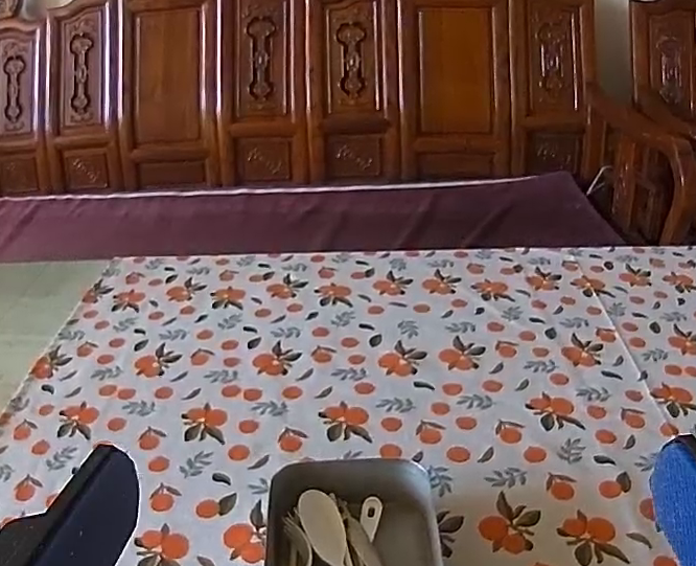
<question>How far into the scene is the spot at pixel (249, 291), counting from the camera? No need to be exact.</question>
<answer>85 cm</answer>
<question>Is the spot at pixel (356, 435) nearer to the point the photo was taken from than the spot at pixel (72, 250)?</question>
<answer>Yep</answer>
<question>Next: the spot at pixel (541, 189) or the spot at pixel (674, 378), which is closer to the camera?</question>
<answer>The spot at pixel (674, 378)</answer>
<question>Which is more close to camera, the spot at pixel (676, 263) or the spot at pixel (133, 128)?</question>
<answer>The spot at pixel (676, 263)</answer>
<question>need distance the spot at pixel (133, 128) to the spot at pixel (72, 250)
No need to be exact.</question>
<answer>43 cm</answer>
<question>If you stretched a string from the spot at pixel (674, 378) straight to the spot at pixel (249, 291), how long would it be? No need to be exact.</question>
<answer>54 cm</answer>
